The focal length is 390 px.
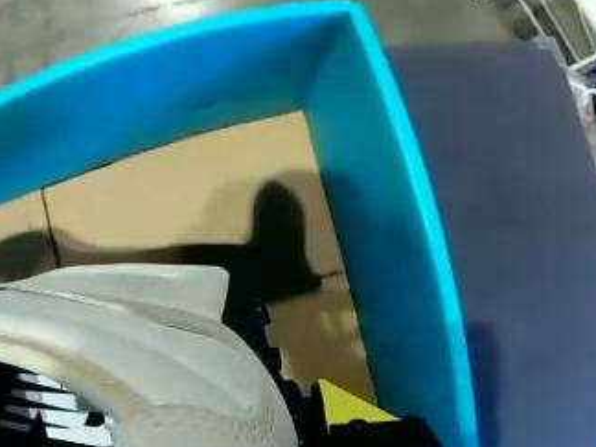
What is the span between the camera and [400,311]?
0.652 feet

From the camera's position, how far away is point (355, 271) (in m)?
0.260

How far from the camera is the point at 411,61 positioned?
1.023ft

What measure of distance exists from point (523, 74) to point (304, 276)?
30.5cm

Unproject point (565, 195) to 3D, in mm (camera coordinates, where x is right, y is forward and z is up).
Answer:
(275, 329, 31)

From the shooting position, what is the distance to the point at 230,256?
271 mm

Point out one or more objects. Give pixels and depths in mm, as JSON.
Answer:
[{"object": "cardboard floor", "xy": [171, 205], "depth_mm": 266}]

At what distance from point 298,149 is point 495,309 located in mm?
219

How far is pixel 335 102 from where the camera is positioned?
0.692 feet

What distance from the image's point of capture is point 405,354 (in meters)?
0.205

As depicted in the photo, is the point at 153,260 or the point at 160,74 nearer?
the point at 160,74

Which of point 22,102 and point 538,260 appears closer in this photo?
point 22,102

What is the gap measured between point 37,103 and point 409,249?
0.184 metres

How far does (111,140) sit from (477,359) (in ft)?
1.100

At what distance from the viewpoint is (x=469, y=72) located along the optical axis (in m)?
0.320

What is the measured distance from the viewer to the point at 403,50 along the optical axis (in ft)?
1.024

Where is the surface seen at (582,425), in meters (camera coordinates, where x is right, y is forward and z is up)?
(0.340, 0.319, -0.233)

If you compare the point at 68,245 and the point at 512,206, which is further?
the point at 512,206
